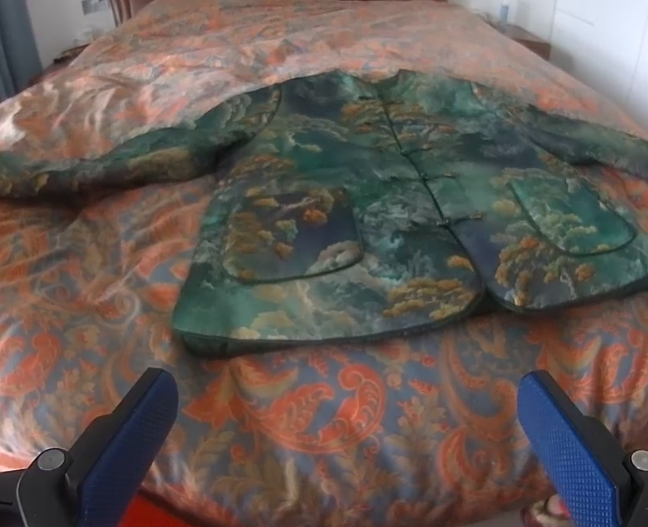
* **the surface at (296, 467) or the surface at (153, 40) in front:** The surface at (296, 467).
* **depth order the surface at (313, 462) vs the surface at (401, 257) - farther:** The surface at (401, 257).
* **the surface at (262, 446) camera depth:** 30 centimetres.
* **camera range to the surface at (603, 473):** 6 centimetres.
